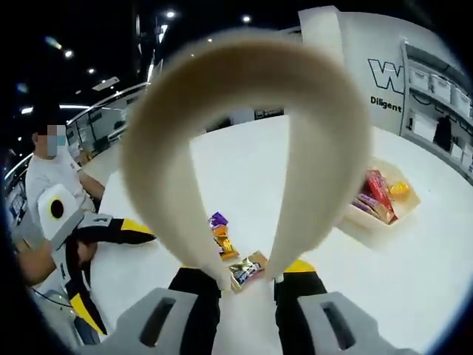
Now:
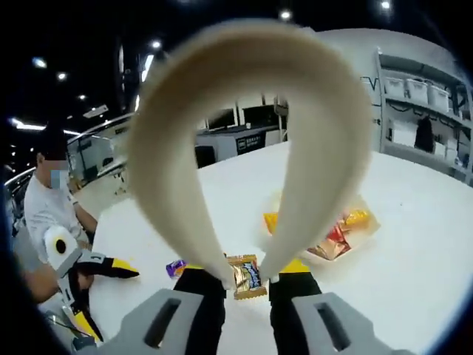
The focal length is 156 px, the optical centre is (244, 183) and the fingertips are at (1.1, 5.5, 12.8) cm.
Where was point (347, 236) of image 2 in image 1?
[393, 205]
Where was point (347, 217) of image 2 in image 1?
[391, 186]
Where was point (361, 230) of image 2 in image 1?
[401, 203]
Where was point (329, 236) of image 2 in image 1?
[381, 201]
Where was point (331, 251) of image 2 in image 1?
[384, 216]
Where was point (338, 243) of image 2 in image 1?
[388, 210]
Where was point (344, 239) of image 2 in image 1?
[392, 208]
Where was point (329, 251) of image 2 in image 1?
[383, 215]
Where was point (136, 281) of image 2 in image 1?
[151, 246]
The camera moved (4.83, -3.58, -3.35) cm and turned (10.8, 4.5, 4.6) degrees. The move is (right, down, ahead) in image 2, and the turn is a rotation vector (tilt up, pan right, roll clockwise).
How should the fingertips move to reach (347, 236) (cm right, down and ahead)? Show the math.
In image 1: (393, 205)
Lens distortion: too large to triangulate
Depth ≈ 19.0 cm
Right of the camera ≈ 15.7 cm
Down from the camera ≈ 8.0 cm
From the fingertips = (right, down, depth) - fingertips = (15.7, 8.0, 19.0) - (1.1, 5.5, 12.8) = (14.6, 2.5, 6.2) cm
Between the fingers? no
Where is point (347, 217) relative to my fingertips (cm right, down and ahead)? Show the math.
In image 1: (391, 186)
Lens distortion: too large to triangulate
Depth ≈ 21.4 cm
Right of the camera ≈ 17.1 cm
Down from the camera ≈ 5.5 cm
From the fingertips = (right, down, depth) - fingertips = (17.1, 5.5, 21.4) - (1.1, 5.5, 12.8) = (16.0, 0.0, 8.6) cm
Between the fingers? no
